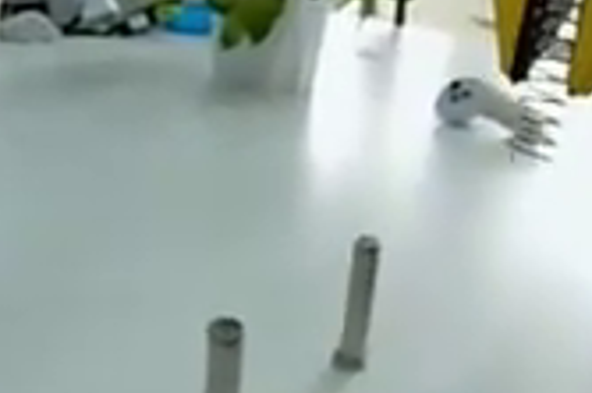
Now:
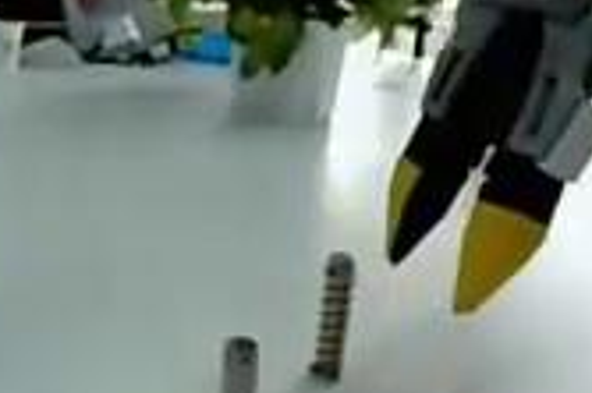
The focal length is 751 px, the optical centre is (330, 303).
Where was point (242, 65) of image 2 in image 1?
[223, 35]
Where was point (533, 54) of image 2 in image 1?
moved
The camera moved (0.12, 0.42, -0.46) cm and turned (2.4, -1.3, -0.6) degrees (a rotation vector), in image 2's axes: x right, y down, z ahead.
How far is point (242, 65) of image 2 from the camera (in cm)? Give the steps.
Same point in image 1: (223, 35)
Lens distortion: too large to triangulate
Estimated depth ~ 85.0 cm
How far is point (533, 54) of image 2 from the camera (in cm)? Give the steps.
Same point in image 1: it moved, so can't triangulate
Estimated depth ~ 30.2 cm
